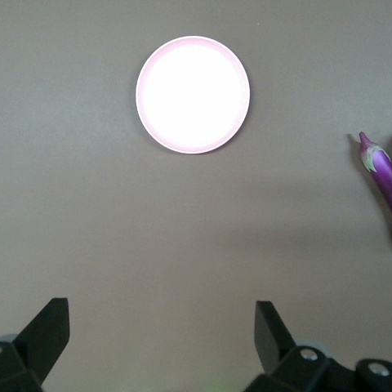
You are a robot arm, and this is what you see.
Along the viewing direction, how far away is the pink plate near (193, 94)?
A: 115.9 cm
B: 27.9 cm
C: 13.7 cm
D: 56.8 cm
D
What distance separates point (353, 353) from the camera?
A: 64.7 cm
B: 105.4 cm
A
Is point (61, 77) less than 30 cm out from the lens?
A: No
B: Yes
A
Depth to point (255, 239), please.
A: 61.5 cm
B: 29.1 cm
A
Camera-to-point (377, 330) range?
A: 63.9 cm
B: 135.1 cm
C: 92.9 cm
D: 44.0 cm
A
Please tell me the depth of point (382, 293) as seen from the camera.
A: 136.3 cm
B: 29.0 cm
C: 13.4 cm
D: 62.9 cm
D
